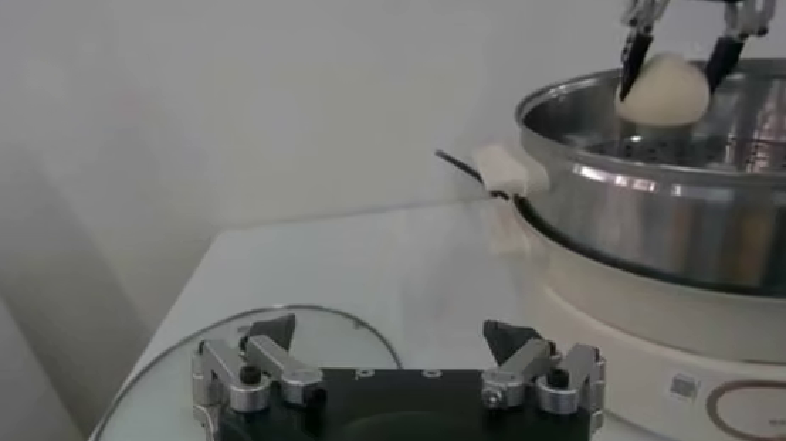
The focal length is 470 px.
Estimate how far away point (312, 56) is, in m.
0.650
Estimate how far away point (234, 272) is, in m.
0.643
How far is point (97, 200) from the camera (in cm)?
75.1
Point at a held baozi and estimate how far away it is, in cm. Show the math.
Pixel: (664, 90)
Endpoints: (662, 54), (662, 126)
Span in pixels = 126 - 54 = 72 px
Physical span ≈ 6.0 cm
Depth = focal length * physical span / span in pixels = 470 * 6.0 / 72 = 39.2 cm
